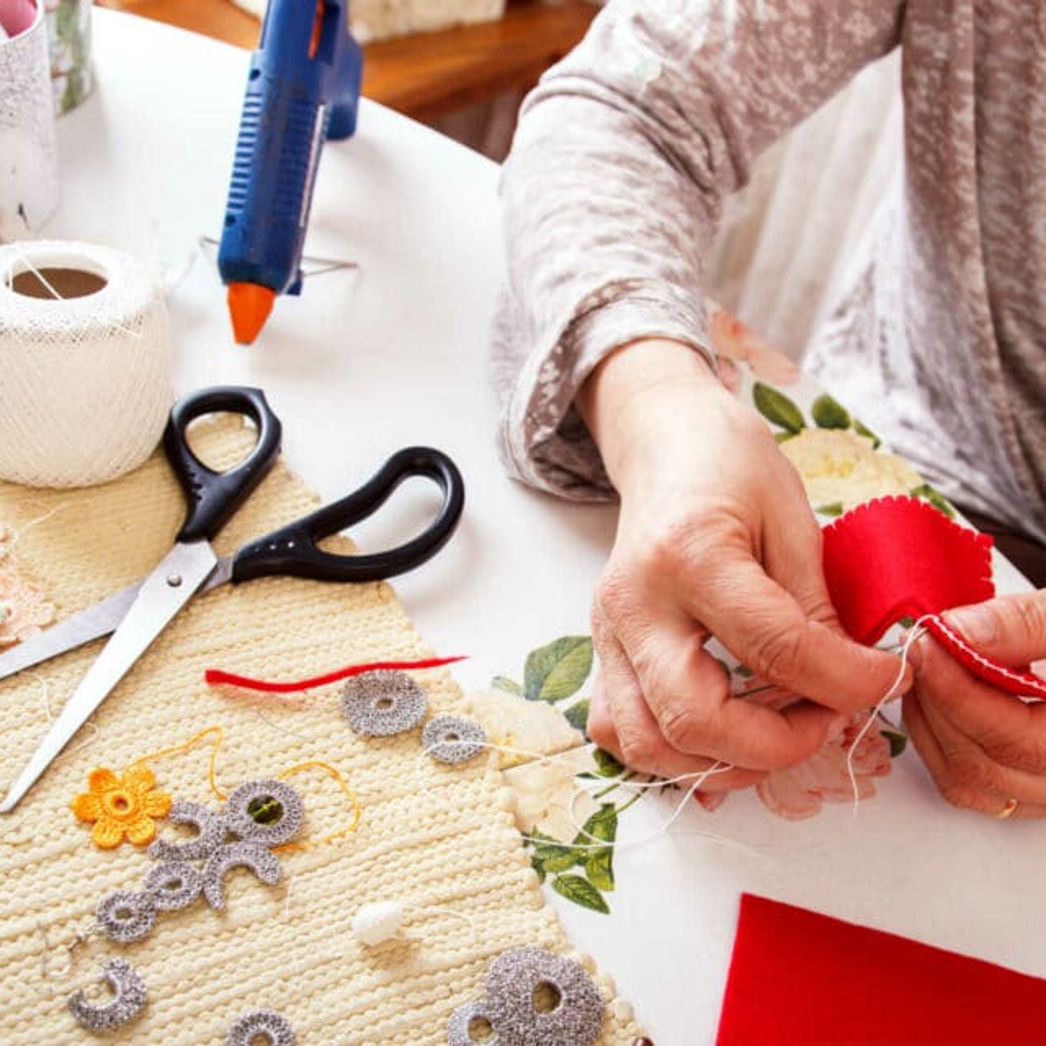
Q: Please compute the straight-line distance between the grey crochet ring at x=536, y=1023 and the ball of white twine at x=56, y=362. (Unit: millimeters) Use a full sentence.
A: The distance from the grey crochet ring at x=536, y=1023 to the ball of white twine at x=56, y=362 is 263 mm.
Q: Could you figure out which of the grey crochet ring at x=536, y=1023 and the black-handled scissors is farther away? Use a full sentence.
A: Between the black-handled scissors and the grey crochet ring at x=536, y=1023, the one that lies farther from the camera is the black-handled scissors.
